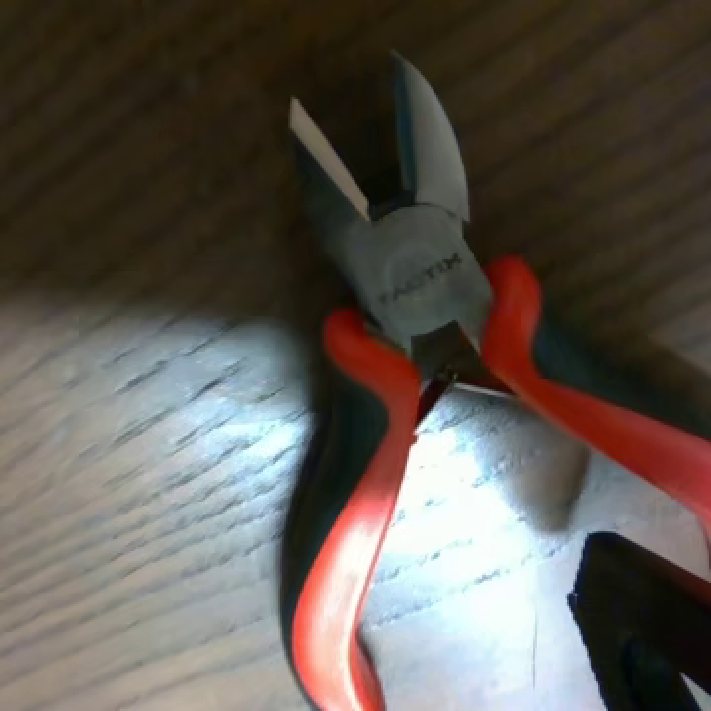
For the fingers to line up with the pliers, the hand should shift 19 millimetres right.
